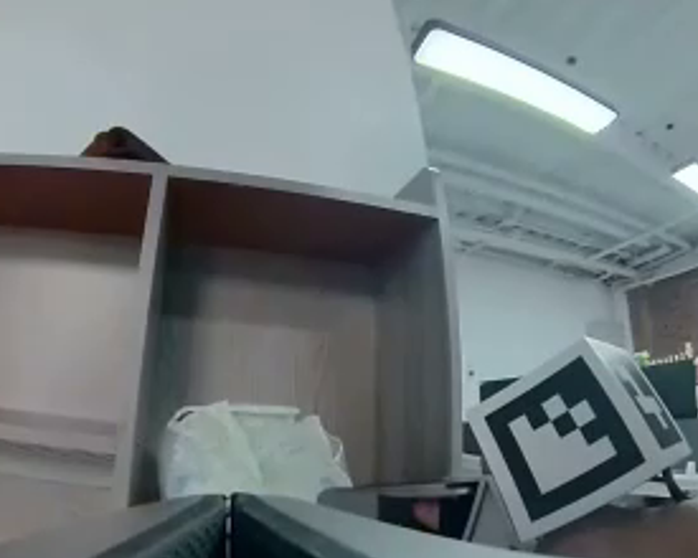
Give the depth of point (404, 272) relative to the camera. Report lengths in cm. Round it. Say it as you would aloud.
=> Forty-two centimetres
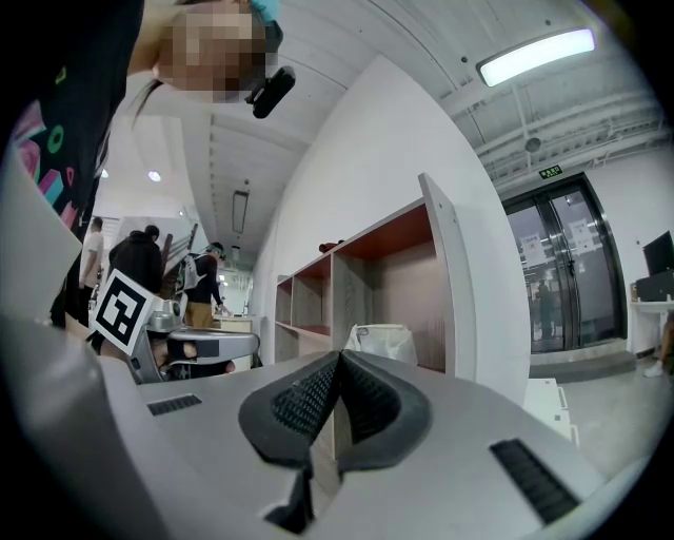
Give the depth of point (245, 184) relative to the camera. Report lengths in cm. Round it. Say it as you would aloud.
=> Two hundred four centimetres
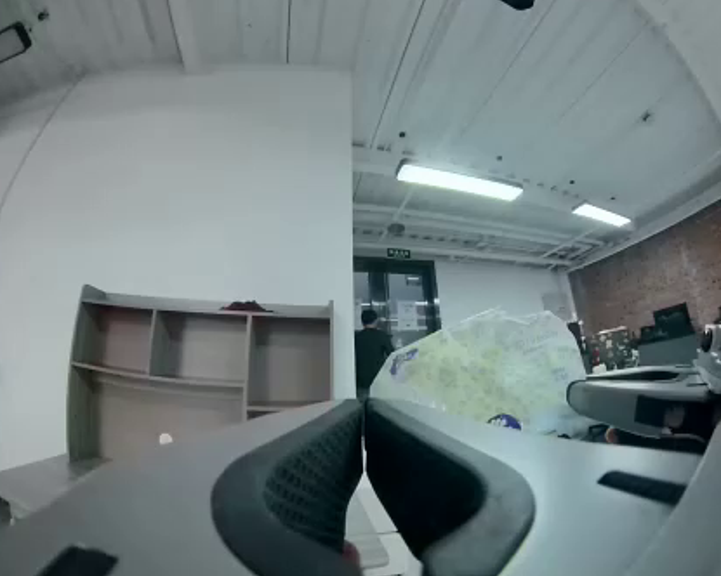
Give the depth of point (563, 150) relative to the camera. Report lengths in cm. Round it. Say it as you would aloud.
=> Two hundred twenty centimetres
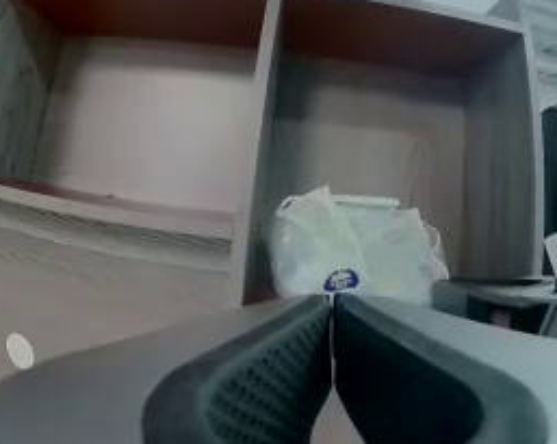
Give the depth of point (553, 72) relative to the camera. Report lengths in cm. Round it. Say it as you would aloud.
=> Two hundred eighty-four centimetres
